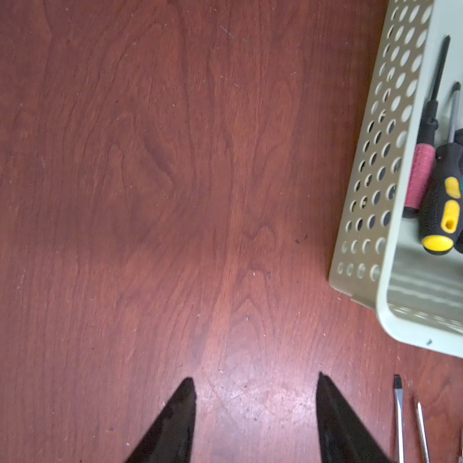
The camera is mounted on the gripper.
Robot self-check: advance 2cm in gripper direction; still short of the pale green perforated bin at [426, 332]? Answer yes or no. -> yes
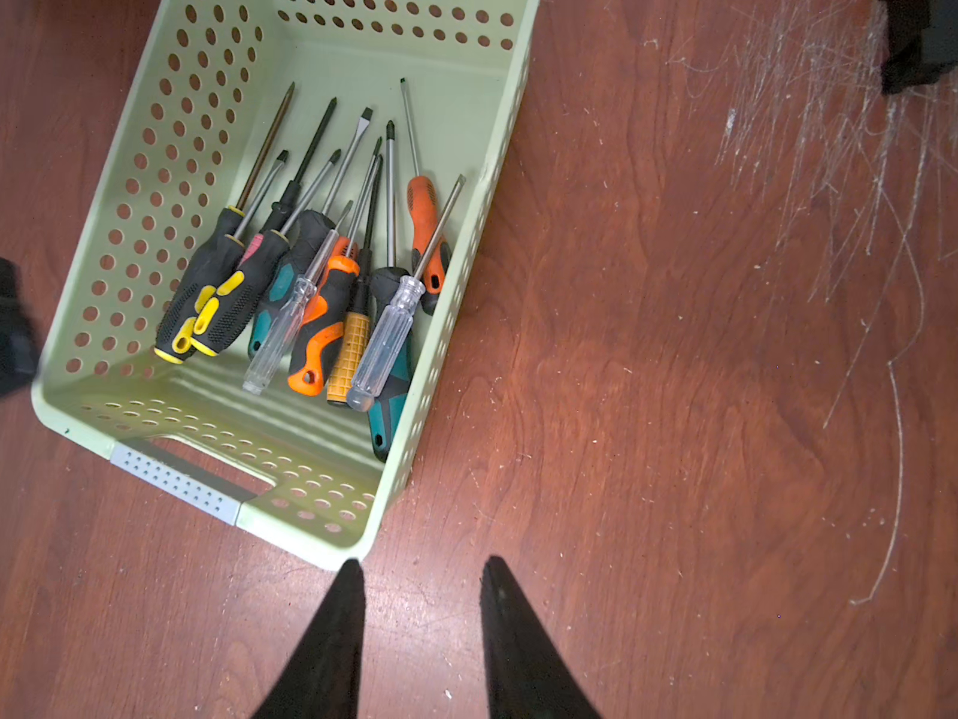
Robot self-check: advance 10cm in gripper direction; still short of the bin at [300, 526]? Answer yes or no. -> no
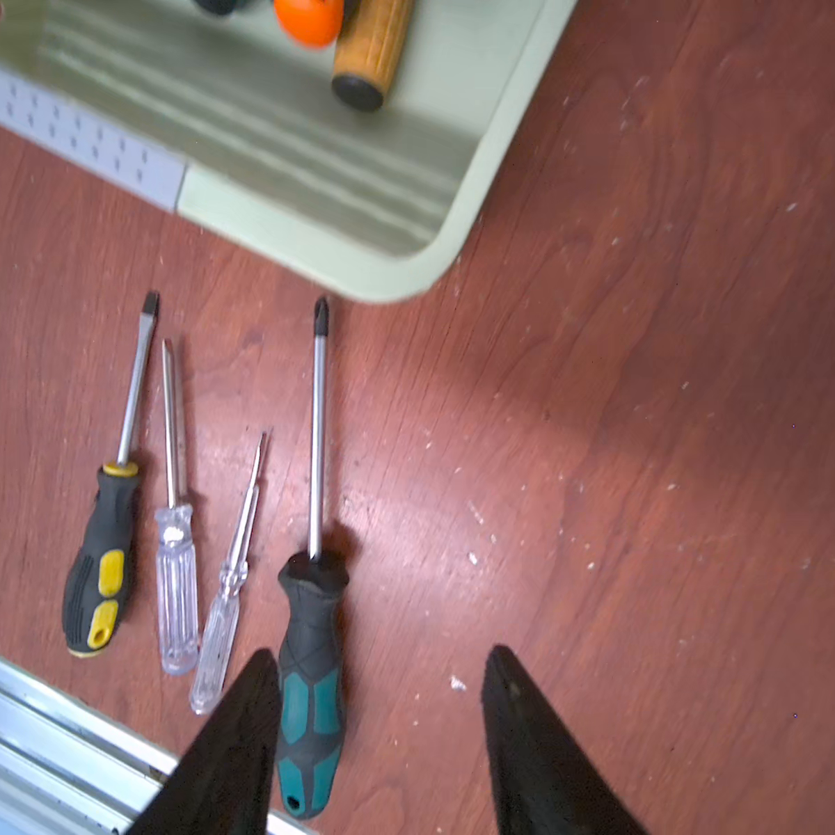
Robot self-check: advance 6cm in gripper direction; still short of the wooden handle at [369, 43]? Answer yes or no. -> yes
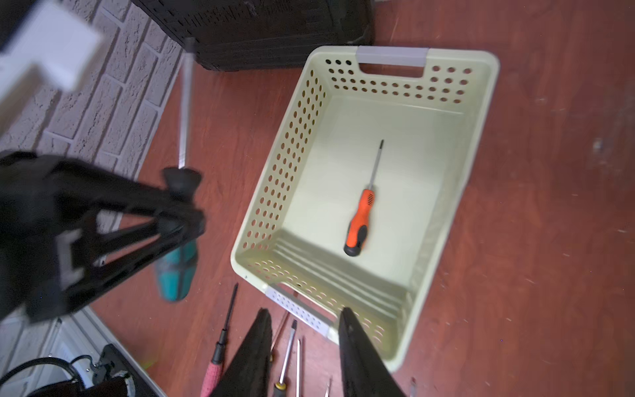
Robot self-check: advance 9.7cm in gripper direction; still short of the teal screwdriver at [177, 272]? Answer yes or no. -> no
